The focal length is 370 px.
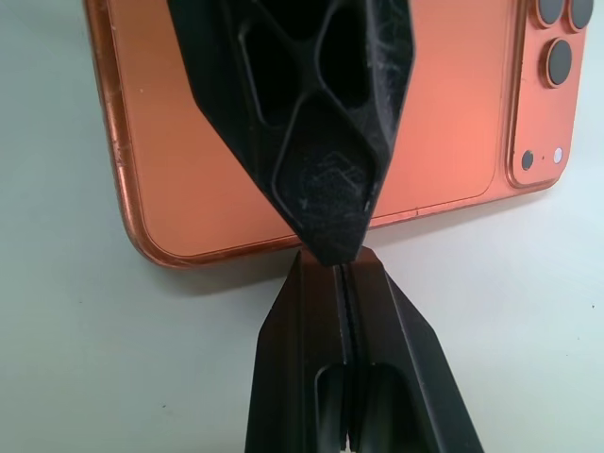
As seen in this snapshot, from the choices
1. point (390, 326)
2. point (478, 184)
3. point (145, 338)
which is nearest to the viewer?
point (390, 326)

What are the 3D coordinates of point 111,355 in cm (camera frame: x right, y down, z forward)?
(-4.3, 3.0, 8.5)

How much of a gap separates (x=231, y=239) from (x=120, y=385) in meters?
0.042

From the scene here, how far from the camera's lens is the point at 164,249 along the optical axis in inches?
3.22

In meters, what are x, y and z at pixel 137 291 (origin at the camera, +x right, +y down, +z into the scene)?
(-0.038, 0.016, 0.089)

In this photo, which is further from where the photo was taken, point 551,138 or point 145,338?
point 551,138

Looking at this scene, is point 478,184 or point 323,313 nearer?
point 323,313

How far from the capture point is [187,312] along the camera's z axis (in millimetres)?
91

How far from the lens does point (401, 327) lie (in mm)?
63

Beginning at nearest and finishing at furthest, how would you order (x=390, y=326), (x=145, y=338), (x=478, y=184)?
(x=390, y=326) → (x=145, y=338) → (x=478, y=184)

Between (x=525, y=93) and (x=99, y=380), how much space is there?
0.528ft

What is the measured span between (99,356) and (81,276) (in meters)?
0.019

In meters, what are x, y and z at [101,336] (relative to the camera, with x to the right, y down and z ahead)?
(-0.045, 0.025, 0.085)

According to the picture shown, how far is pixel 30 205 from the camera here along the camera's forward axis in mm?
84

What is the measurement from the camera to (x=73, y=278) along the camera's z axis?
8.5 centimetres

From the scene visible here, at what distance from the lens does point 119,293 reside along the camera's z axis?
8.8 centimetres

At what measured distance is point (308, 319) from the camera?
0.208 feet

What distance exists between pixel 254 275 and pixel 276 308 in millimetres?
30

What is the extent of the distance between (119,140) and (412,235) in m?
0.097

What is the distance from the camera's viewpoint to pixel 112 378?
0.276 feet

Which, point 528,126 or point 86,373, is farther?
point 528,126

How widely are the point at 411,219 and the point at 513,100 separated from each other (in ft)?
0.205

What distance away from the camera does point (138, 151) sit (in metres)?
0.076
